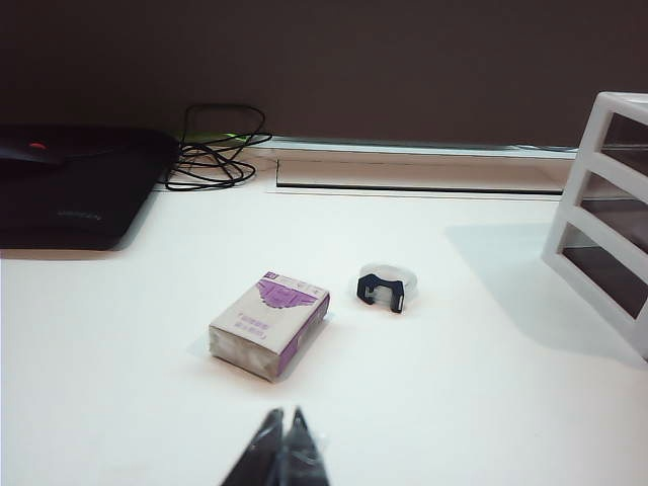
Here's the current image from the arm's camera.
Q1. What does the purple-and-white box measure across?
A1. About 5.8 centimetres

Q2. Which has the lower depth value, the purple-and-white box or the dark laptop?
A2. The purple-and-white box

